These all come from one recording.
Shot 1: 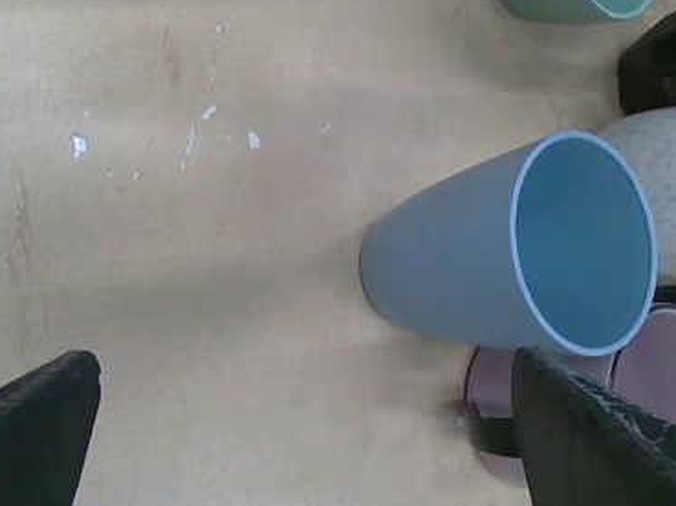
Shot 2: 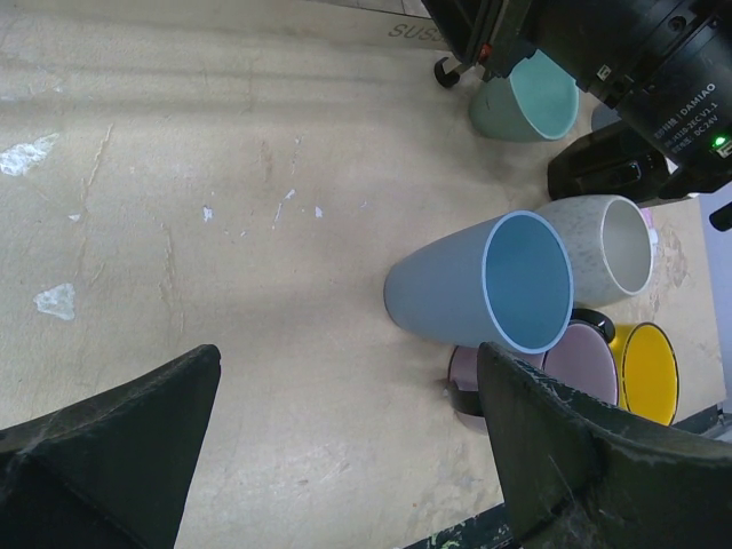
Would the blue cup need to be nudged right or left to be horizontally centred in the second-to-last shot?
Left.
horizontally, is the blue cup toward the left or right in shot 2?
Right.
